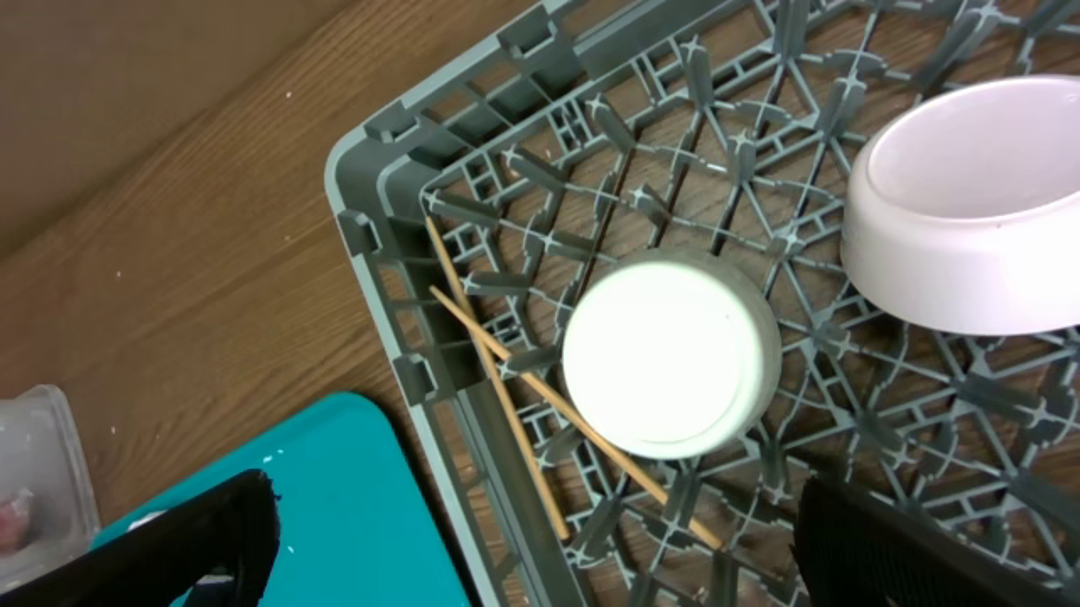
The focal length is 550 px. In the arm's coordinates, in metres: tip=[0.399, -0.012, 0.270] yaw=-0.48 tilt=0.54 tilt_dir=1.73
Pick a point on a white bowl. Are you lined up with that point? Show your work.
White bowl: at (962, 213)
Spot straight below the gripper: (662, 373)
Offset right in the image ≈ 0.115 m
Offset up in the image ≈ 0.070 m
Image right, in the arm's axes = (cos(yaw), sin(yaw)) = (cos(-0.48), sin(-0.48)) = (0.887, -0.462)
Image up, in the arm's axes = (-sin(yaw), cos(yaw)) = (0.462, 0.887)
Move = offset right × image right + offset up × image up = 0.115 × (0.887, -0.462) + 0.070 × (0.462, 0.887) = (0.134, 0.009) m
Goal = tip + move = (0.399, -0.012) + (0.134, 0.009) = (0.533, -0.003) m
Distance to move = √(0.134² + 0.009²) = 0.134 m
Lined up (within 0.02 m)? 0.134 ≥ 0.02, so no
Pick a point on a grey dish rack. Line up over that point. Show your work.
Grey dish rack: at (647, 123)
Spot straight below the gripper: (662, 373)
Offset right in the image ≈ -0.023 m
Offset up in the image ≈ 0.152 m
Image right, in the arm's axes = (cos(yaw), sin(yaw)) = (cos(-0.48), sin(-0.48)) = (0.887, -0.462)
Image up, in the arm's axes = (-sin(yaw), cos(yaw)) = (0.462, 0.887)
Move = offset right × image right + offset up × image up = -0.023 × (0.887, -0.462) + 0.152 × (0.462, 0.887) = (0.050, 0.145) m
Goal = tip + move = (0.399, -0.012) + (0.050, 0.145) = (0.449, 0.133) m
Distance to move = √(0.050² + 0.145²) = 0.153 m
Lined up before moving (within 0.02 m)? 0.153 ≥ 0.02, so no
